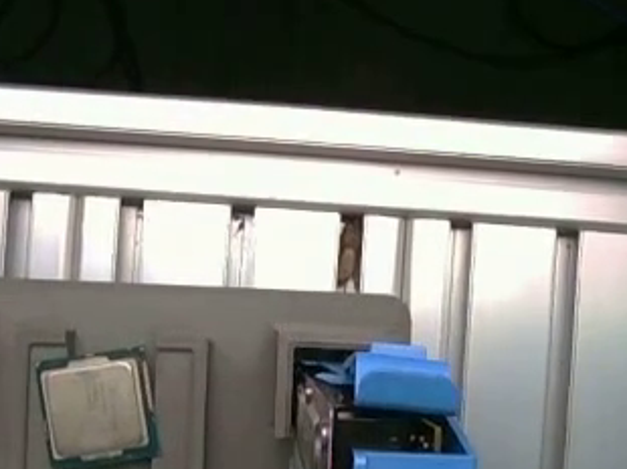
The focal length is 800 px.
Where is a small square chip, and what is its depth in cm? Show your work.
Location: (100, 417)
Endpoints: (90, 357), (105, 463)
Size in pixels = √((105 − 90)² + (463 − 357)²) = 107 px
Physical size ≈ 3.6 cm
Distance from the camera = focal length × physical size ÷ size in pixels = 800 × 3.6 ÷ 107 = 26.9 cm
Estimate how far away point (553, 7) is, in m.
1.140
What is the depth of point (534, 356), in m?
0.293
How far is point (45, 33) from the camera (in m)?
1.111
